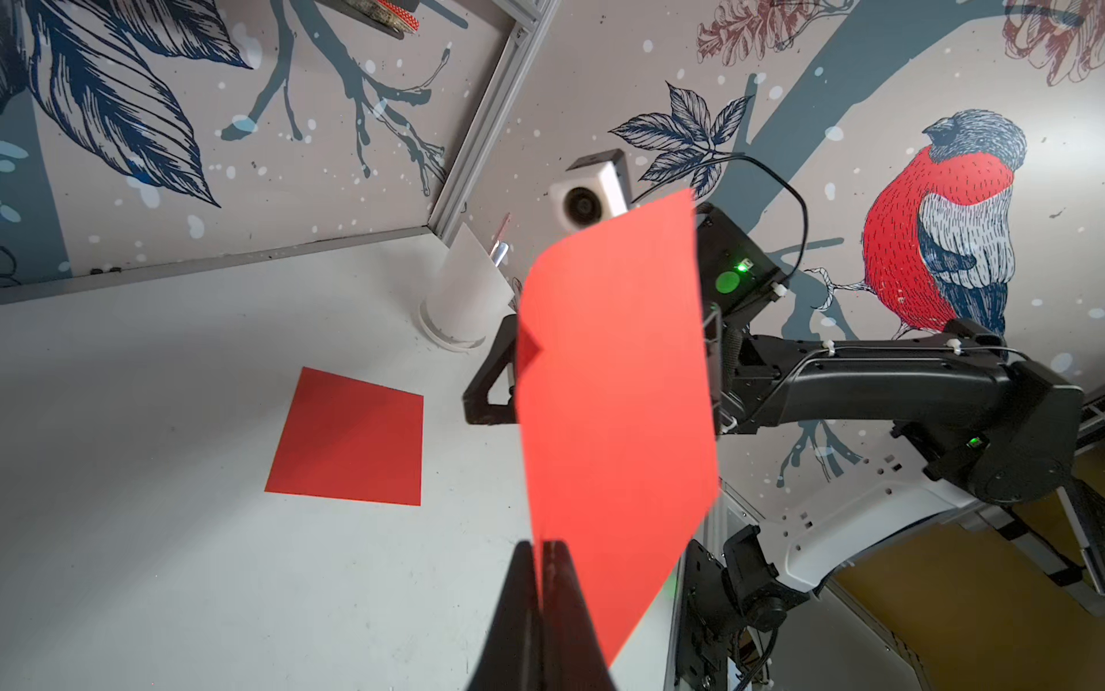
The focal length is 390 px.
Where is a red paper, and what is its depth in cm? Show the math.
Location: (351, 440)
Endpoints: (342, 498), (354, 379)
Apparent size = √((354 − 342)² + (498 − 379)²) = 120 px
Real size ≈ 13.9 cm
Depth = focal length × real size / apparent size = 390 × 13.9 / 120 = 45.2 cm
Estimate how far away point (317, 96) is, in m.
0.521
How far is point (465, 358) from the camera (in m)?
0.628
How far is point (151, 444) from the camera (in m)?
0.328
